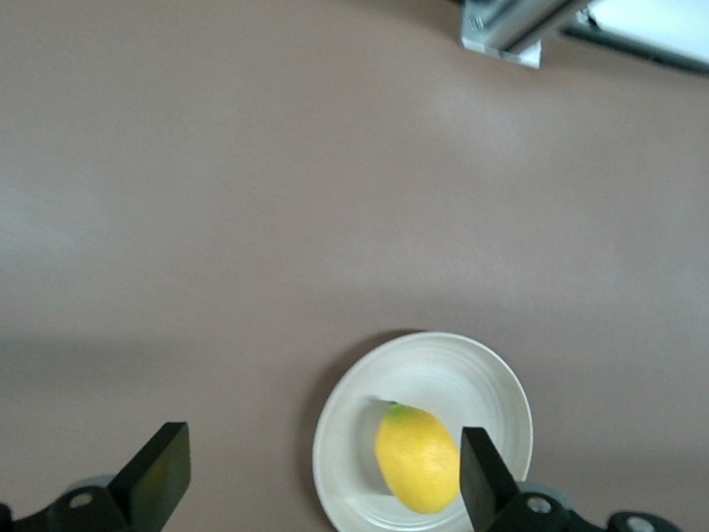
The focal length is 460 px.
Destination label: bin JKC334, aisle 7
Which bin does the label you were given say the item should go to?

Bin JKC334

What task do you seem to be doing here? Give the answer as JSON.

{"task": "picking up a lemon from a plate or placing it there", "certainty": "the direction of the move can't be told from one photo"}

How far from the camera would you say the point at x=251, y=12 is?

Somewhere near 37.3 centimeters.

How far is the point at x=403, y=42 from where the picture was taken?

Close to 40.5 centimeters.

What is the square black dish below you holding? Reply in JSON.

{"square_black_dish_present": false, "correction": "The dish is round and white", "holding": "a yellow lemon"}

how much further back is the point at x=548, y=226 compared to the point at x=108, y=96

9.3 centimeters.

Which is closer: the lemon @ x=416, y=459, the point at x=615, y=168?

the lemon @ x=416, y=459

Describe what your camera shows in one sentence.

A yellow lemon sits on a round white plate on a plain greyish-brown surface, with two dark gripper fingers at the bottom and part of a metal frame at the top right.

